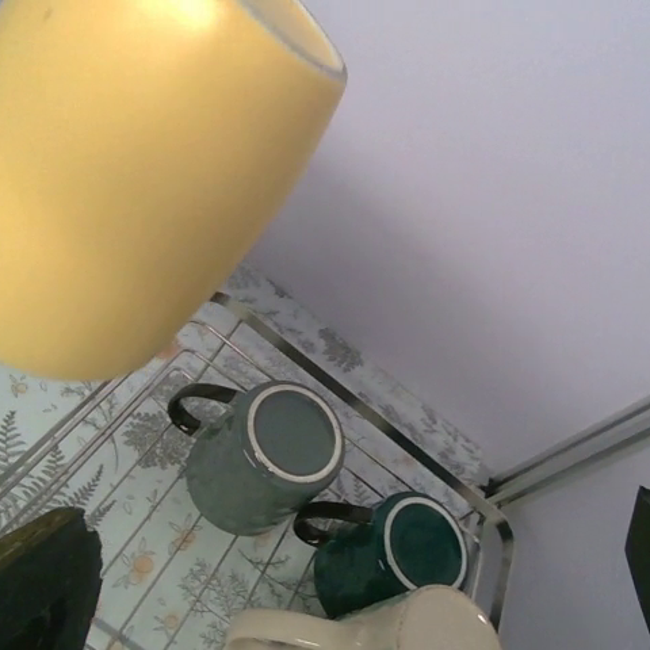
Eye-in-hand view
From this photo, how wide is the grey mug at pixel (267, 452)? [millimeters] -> 115 mm
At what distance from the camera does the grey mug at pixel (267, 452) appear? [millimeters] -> 371 mm
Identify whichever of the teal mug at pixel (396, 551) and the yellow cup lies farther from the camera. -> the teal mug
